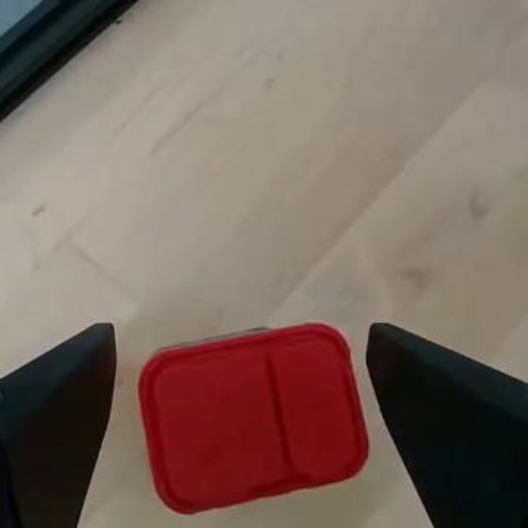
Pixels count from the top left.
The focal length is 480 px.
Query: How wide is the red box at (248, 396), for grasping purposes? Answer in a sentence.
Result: The red box at (248, 396) is roughly 6.2 cm across.
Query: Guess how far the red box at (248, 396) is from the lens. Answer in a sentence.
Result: The red box at (248, 396) lies at roughly 13.7 cm from the camera.
